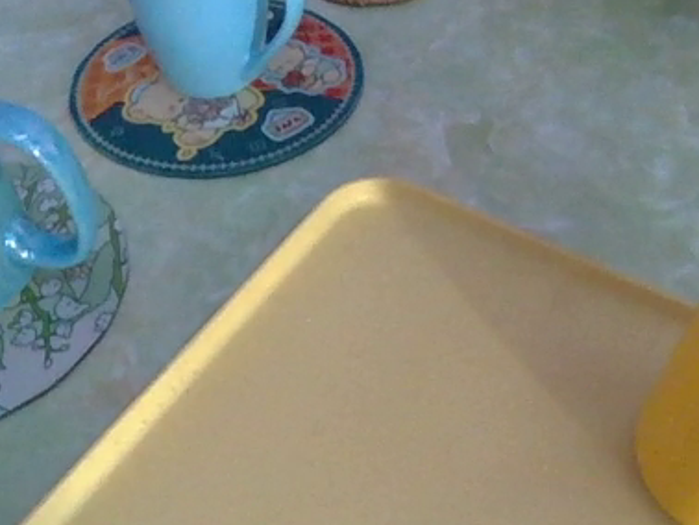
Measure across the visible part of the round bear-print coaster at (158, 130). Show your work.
True size ≈ 17.7 cm
Opposite edges: (70, 106), (360, 88)
Size in the image = √((360 - 70)² + (106 - 88)²) = 291 px
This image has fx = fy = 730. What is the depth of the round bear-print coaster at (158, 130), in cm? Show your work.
Depth = focal length · true size / size in the image = 730 · 17.7 / 291 = 44.4 cm
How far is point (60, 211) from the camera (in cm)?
38.6
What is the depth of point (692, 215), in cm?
37.9
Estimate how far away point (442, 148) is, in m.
0.414
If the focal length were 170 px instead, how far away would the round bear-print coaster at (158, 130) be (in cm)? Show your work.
Depth = focal length · true size / size in the image = 170 · 17.7 / 291 = 10.3 cm
